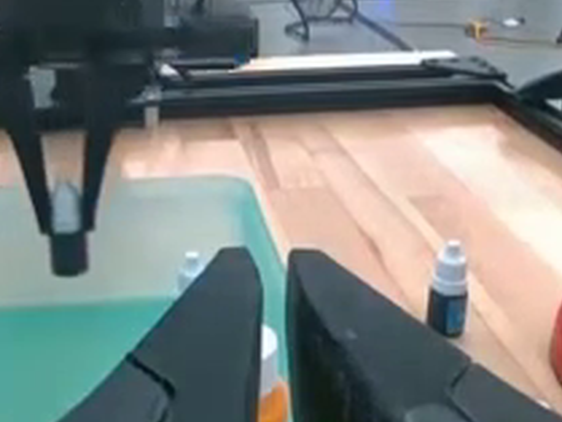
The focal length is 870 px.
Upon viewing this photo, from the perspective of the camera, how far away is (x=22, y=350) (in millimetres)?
427

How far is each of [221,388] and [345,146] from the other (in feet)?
2.134

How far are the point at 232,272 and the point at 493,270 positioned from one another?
446 mm

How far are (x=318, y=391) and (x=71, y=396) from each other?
0.327m

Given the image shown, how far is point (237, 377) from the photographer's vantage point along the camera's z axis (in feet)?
0.243

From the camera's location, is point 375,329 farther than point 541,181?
No

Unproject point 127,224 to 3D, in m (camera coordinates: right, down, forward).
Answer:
(-0.083, 0.007, 0.460)

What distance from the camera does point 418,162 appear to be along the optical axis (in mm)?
687

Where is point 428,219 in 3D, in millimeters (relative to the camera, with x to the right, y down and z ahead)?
(95, 5, 587)

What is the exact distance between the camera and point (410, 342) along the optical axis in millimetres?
83

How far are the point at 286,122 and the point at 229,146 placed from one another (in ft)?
0.271

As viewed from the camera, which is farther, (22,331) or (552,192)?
(552,192)

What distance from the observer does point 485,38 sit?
3874 mm

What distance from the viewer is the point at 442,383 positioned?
7.5cm

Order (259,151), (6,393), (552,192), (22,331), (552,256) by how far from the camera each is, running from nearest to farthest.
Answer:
(6,393), (22,331), (552,256), (552,192), (259,151)

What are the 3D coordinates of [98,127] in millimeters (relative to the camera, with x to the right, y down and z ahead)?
(-84, -38, 388)

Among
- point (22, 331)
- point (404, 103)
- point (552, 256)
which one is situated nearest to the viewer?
point (22, 331)

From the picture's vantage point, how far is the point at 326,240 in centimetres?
55.2

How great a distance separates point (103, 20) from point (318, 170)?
33.8cm

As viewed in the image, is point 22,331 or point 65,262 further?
point 22,331

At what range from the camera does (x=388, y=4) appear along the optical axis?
13.385ft

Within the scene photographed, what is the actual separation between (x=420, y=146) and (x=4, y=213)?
0.381 m

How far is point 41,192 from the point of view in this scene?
38.5cm
